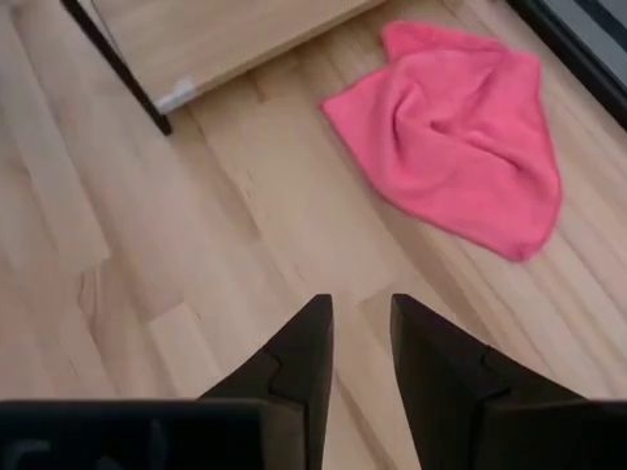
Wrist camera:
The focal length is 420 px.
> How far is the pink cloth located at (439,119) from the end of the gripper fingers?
Around 0.367 meters.
